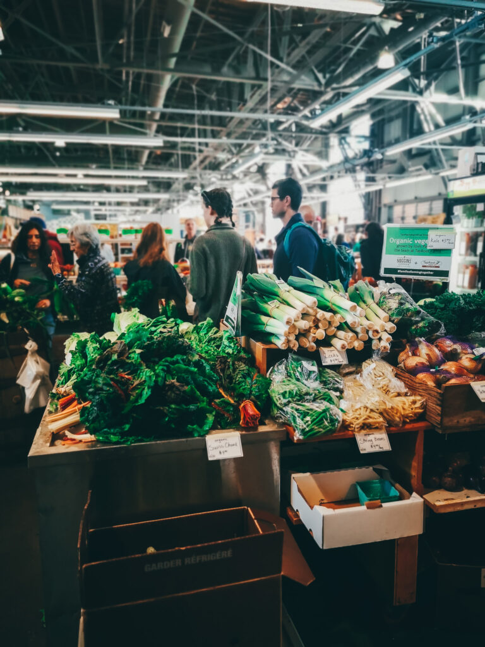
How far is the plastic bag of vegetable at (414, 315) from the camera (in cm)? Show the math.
Opposite edges: (379, 280), (442, 336)
Real span ≈ 41.6 cm
Apparent span = sqrt((442 - 379)^2 + (336 - 280)^2) = 84 px
Focal length ≈ 440 px
Depth = focal length * real span / apparent span = 440 * 41.6 / 84 = 217.9 cm
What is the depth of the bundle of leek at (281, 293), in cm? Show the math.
Opposite edges: (247, 276), (316, 308)
Real span ≈ 36.7 cm
Apparent span = sqrt((316 - 247)^2 + (308 - 276)^2) = 76 px
Depth = focal length * real span / apparent span = 440 * 36.7 / 76 = 212.5 cm
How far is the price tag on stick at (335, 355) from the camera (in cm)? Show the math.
Opposite edges: (320, 356), (346, 355)
Real span ≈ 12.0 cm
Apparent span = sqrt((346 - 320)^2 + (356 - 355)^2) = 26 px
Depth = focal length * real span / apparent span = 440 * 12.0 / 26 = 203.1 cm
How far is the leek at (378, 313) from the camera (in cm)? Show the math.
Opposite edges: (369, 303), (388, 321)
Real span ≈ 12.5 cm
Apparent span = sqrt((388 - 369)^2 + (321 - 303)^2) = 26 px
Depth = focal length * real span / apparent span = 440 * 12.5 / 26 = 211.5 cm
